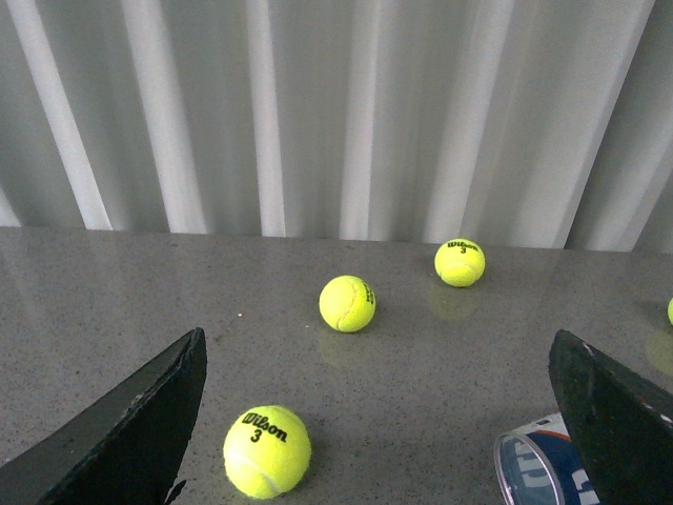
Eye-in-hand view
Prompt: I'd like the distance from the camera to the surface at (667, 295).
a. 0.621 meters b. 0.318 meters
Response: a. 0.621 meters

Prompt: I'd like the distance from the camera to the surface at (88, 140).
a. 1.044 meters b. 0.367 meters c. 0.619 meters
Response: c. 0.619 meters

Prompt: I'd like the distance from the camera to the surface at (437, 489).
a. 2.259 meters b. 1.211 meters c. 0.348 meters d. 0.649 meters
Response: c. 0.348 meters

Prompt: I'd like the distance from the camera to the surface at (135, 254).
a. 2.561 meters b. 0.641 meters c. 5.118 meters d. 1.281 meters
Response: b. 0.641 meters

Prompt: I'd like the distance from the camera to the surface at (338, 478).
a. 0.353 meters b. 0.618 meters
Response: a. 0.353 meters

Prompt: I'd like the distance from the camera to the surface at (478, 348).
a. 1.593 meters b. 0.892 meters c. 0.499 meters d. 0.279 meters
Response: c. 0.499 meters

